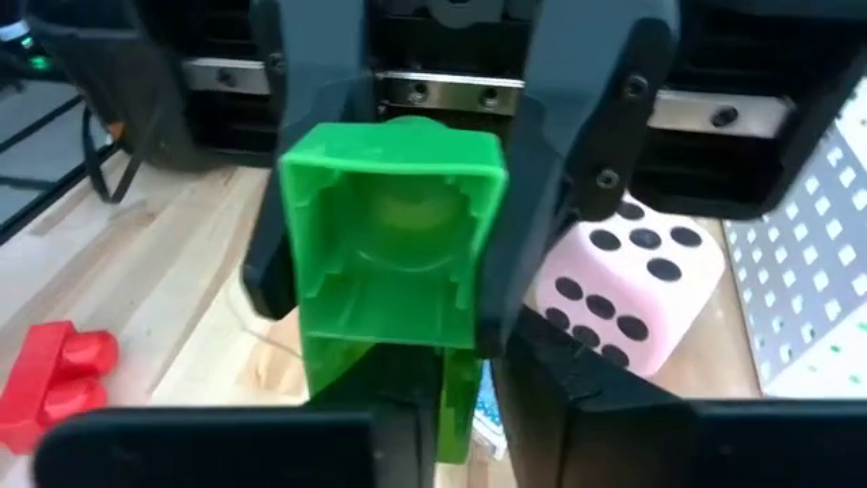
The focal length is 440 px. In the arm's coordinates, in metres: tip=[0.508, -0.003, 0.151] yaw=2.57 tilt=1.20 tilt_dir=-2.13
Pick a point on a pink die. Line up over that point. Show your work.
Pink die: pixel (633, 266)
Where the gripper would land: (473, 316)
Error right in the image ≈ 0.092 m
Error up in the image ≈ 0.092 m
Image right, in the arm's axes = (cos(yaw), sin(yaw)) = (cos(2.57), sin(2.57)) = (-0.841, 0.541)
Image up, in the arm's axes = (-sin(yaw), cos(yaw)) = (-0.541, -0.841)
Move = error right × image right + error up × image up = 0.092 × (-0.841, 0.541) + 0.092 × (-0.541, -0.841) = (-0.127, -0.028) m
Target = tip + move = (0.508, -0.003) + (-0.127, -0.028) = (0.381, -0.031) m
Distance to move = √((-0.127)² + (-0.028)²) = 0.130 m
Already lined up (within 0.02 m)? 0.130 ≥ 0.02, so no
